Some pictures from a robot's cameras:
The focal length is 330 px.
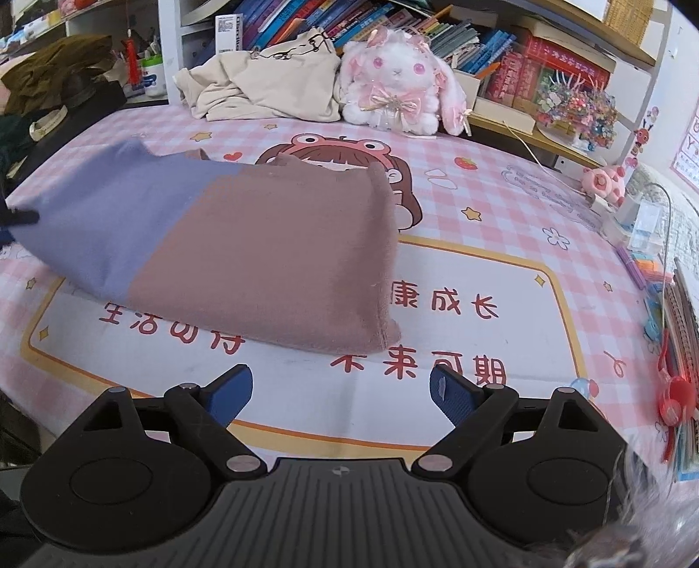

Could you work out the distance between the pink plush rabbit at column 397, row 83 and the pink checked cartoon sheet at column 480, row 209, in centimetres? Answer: 23.4
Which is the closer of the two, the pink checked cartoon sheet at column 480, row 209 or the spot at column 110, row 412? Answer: spot at column 110, row 412
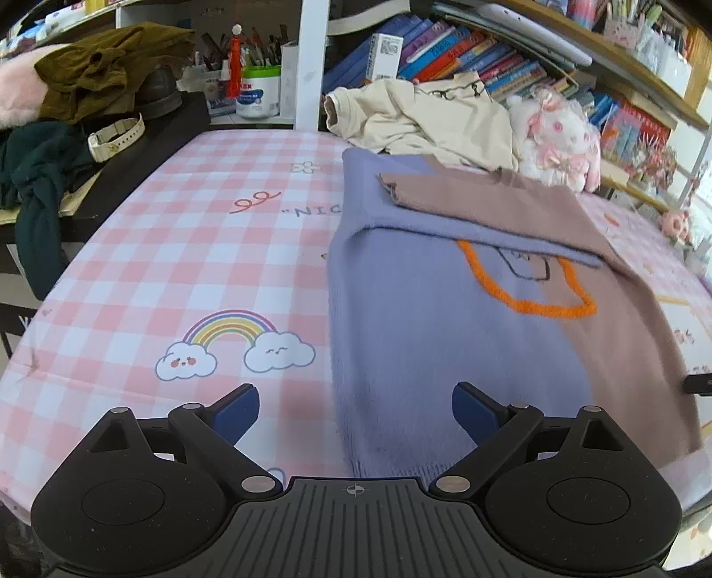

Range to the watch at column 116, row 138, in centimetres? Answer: 33.7
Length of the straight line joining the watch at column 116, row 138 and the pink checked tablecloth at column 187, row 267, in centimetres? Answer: 30.6
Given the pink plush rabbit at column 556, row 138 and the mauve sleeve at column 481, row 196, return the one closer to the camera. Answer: mauve sleeve
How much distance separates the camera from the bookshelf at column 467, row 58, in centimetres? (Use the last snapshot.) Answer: 45.9
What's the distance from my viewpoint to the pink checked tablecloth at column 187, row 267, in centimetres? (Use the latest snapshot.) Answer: 24.8
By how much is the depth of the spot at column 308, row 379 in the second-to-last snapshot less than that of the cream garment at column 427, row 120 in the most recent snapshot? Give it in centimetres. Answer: 24.5
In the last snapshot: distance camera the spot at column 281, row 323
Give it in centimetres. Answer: 22.3
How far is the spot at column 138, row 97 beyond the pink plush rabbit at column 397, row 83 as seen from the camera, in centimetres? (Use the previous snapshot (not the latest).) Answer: 17.2
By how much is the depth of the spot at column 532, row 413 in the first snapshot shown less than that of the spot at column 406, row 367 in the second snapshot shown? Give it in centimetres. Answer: 12.5
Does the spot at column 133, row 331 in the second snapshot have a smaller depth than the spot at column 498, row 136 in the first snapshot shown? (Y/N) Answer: Y
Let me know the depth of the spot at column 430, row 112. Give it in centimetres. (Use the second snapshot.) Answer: 45.7
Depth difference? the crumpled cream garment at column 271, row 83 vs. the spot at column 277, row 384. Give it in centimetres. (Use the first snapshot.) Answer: 26.1
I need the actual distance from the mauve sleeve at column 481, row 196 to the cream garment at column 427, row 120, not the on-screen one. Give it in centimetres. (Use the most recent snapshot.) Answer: 18.9
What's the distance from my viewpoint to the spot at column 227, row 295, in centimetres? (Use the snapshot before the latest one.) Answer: 22.0
